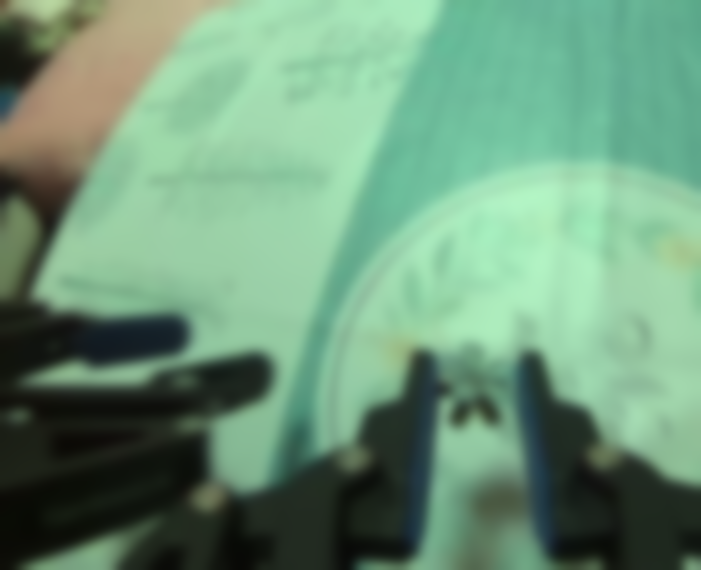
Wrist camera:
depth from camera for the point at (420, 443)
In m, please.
0.088 m
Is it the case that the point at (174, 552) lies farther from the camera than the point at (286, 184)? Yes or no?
no
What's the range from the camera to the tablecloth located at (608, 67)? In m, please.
0.222 m
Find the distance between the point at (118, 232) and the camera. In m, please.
0.324 m
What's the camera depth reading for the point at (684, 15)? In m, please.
0.217 m
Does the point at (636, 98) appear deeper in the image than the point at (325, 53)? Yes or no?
no
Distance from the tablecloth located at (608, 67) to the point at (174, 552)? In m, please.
0.288 m
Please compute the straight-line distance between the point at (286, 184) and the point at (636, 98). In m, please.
0.203 m
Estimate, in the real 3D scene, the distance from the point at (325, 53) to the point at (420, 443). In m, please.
0.315 m
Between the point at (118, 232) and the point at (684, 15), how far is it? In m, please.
0.424 m
